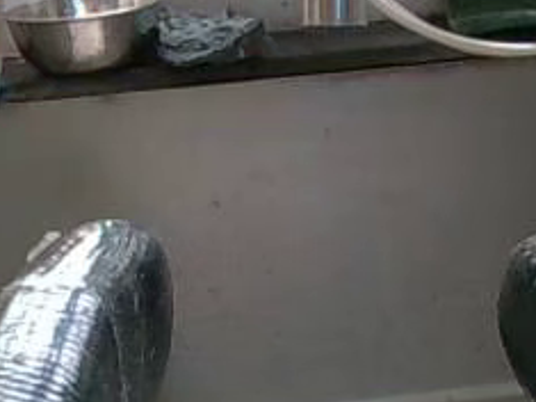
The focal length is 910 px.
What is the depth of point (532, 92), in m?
0.517
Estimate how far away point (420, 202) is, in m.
0.533
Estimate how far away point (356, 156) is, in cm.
51.8
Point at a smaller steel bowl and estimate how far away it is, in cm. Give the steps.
Location: (90, 30)
Edge pixels: (14, 40), (144, 27)
Apparent span = √((144 - 14)² + (40 - 27)²) = 131 px
Physical span ≈ 6.8 cm
Depth = focal length × physical span / apparent span = 910 × 6.8 / 131 = 47.2 cm
